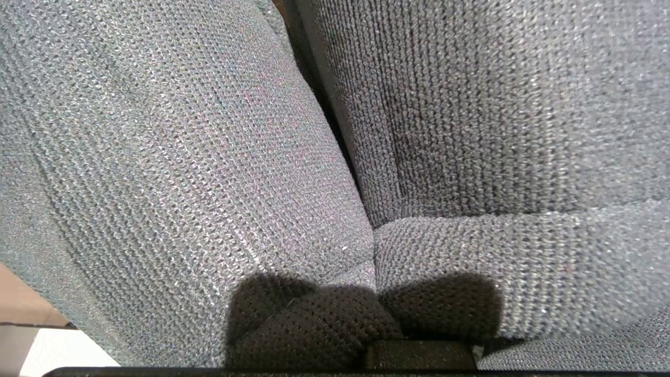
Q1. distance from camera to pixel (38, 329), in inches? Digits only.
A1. 17.3

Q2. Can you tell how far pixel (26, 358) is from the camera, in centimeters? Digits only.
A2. 42.6

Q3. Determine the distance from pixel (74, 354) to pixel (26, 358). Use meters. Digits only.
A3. 0.059

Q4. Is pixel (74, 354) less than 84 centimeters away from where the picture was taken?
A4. Yes

